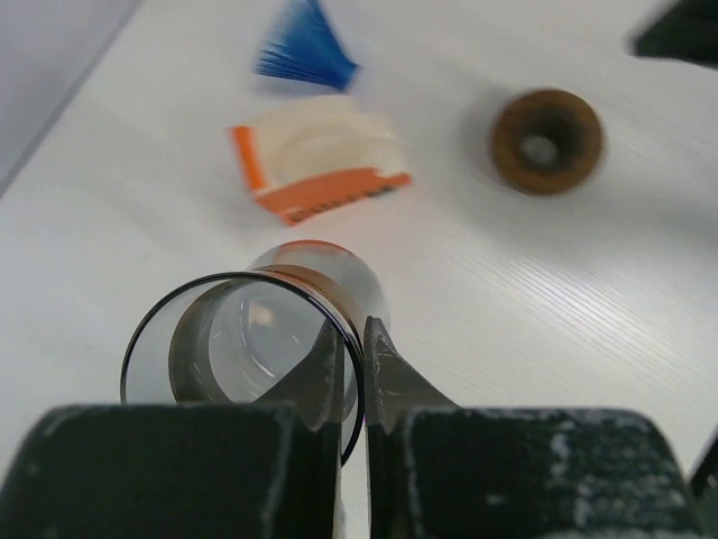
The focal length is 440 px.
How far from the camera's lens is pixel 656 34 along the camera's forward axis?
23.1cm

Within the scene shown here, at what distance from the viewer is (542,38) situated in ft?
1.395

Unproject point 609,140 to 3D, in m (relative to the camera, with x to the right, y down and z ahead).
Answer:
(0.231, -0.124, 0.407)

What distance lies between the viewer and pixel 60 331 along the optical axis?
438 mm

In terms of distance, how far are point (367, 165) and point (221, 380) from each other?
0.210 meters

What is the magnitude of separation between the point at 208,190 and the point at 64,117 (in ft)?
0.612

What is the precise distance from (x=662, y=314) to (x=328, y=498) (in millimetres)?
423

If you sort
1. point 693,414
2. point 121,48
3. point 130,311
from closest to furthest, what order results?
point 693,414 → point 130,311 → point 121,48

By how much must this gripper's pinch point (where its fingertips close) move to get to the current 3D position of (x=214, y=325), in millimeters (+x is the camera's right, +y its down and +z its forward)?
(-55, 2, 17)

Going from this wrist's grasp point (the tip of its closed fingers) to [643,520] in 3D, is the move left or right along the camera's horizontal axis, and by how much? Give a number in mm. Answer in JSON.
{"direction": "right", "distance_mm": 20}

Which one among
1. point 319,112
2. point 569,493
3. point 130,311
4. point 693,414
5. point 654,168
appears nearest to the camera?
point 569,493

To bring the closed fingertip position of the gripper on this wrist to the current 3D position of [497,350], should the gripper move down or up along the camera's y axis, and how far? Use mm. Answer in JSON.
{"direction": "down", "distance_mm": 53}

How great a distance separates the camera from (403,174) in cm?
38.0

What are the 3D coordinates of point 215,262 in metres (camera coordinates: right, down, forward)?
(-0.145, -0.011, 0.431)

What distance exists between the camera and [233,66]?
454mm

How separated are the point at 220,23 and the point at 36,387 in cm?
41.9

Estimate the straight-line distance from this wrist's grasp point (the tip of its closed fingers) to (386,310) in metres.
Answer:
0.260

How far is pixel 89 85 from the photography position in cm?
46.7

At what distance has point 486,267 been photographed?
0.405 metres

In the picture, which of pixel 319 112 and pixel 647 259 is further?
pixel 647 259

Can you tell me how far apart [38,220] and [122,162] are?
0.354 feet

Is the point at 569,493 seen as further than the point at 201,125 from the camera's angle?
No

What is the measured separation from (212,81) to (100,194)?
0.544 ft

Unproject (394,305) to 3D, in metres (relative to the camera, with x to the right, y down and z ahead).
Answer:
(0.029, 0.031, 0.408)

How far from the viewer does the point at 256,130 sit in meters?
0.302

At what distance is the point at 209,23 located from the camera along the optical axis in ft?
1.516

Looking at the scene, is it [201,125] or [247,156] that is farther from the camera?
[201,125]
